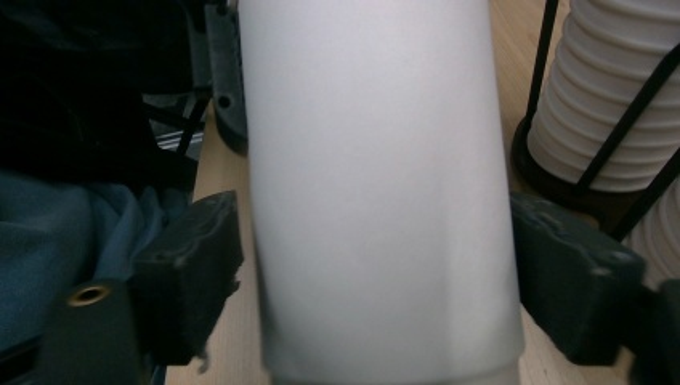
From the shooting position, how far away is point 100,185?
31.4 centimetres

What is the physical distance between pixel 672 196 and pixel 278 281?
0.189 meters

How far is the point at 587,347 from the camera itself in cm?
6.5

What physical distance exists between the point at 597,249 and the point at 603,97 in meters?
0.159

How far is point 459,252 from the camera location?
71mm

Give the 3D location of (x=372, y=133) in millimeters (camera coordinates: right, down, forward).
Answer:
(7, -12, 71)

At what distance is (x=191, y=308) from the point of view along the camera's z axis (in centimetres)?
6.6

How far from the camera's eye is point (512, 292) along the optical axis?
0.252 feet

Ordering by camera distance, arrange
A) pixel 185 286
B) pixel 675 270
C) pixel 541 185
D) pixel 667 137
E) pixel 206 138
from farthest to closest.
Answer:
1. pixel 206 138
2. pixel 541 185
3. pixel 667 137
4. pixel 675 270
5. pixel 185 286

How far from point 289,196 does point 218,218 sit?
0.063ft

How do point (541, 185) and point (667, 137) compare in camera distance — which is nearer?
point (667, 137)

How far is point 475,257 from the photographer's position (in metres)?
0.072

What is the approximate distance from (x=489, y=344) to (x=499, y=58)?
0.339 m

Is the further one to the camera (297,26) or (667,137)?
(667,137)

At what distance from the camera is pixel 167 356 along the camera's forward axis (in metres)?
0.066

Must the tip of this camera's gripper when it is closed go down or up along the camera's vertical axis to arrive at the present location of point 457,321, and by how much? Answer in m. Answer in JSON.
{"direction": "down", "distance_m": 0.017}

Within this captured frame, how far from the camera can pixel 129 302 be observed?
0.060 meters

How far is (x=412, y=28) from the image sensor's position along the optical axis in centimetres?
7.3

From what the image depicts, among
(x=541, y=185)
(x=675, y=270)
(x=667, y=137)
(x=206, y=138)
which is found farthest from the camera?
(x=206, y=138)

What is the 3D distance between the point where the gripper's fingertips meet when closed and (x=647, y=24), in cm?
15.3

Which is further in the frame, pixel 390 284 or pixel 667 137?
pixel 667 137

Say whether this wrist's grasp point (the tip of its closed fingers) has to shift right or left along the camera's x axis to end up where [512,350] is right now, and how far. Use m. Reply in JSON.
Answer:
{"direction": "right", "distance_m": 0.028}

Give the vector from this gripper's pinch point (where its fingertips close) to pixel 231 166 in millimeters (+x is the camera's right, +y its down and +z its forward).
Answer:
(-106, -33, 206)

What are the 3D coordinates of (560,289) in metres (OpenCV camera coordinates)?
(0.045, 0.019, 0.070)

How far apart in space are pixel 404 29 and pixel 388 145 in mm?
25

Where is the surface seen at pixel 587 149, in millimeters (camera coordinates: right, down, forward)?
(149, -26, 206)

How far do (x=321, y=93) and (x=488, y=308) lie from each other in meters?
0.057
